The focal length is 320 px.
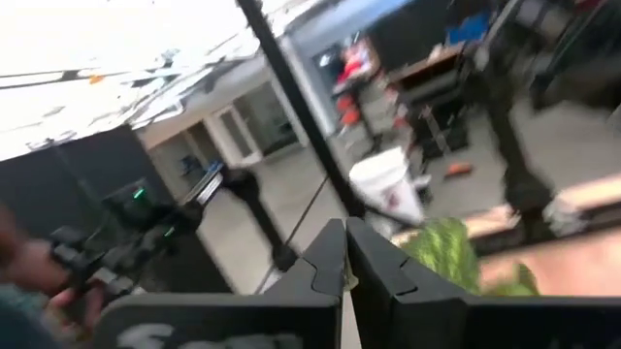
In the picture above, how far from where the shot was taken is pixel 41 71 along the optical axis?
8.008 ft

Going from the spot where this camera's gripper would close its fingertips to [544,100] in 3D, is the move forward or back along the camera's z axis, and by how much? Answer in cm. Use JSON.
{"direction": "forward", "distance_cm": 18.5}

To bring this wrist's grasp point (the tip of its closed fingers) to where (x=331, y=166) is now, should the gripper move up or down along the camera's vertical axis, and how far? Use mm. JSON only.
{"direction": "up", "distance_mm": 43}

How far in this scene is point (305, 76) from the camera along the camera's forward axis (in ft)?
16.813

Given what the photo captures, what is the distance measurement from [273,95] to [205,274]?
3.640 metres

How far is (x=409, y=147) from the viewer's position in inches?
117.03

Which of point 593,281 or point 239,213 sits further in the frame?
point 239,213

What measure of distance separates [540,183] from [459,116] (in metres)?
3.494

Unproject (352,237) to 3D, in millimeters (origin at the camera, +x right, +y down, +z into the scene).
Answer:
(11, 17, 88)

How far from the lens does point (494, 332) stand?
0.035 meters

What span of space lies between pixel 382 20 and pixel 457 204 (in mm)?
2906

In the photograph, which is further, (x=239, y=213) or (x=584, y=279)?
(x=239, y=213)

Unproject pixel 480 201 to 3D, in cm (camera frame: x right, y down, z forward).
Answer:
(131.2, 19.0, 242.2)

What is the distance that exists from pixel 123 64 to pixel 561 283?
3.869 metres

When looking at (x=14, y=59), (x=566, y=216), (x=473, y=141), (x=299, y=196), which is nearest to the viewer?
(x=566, y=216)

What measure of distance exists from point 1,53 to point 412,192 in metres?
3.235

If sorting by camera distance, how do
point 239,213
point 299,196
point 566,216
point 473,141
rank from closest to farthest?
point 566,216 < point 473,141 < point 299,196 < point 239,213

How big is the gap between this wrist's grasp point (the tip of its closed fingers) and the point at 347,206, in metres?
0.651

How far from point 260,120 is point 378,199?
3.535m

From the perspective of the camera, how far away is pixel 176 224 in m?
0.524

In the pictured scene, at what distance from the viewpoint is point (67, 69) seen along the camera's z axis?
2611mm

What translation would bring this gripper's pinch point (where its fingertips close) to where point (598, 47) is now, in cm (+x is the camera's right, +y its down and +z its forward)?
(19.2, -11.0, 11.1)

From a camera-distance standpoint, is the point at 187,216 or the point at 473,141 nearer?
the point at 187,216

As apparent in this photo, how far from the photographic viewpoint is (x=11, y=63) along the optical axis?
2.281 meters

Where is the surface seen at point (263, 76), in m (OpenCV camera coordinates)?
(-0.819, -1.703, 5.299)

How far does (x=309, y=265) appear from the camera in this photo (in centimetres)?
7.0

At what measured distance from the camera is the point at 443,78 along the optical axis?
3736 mm
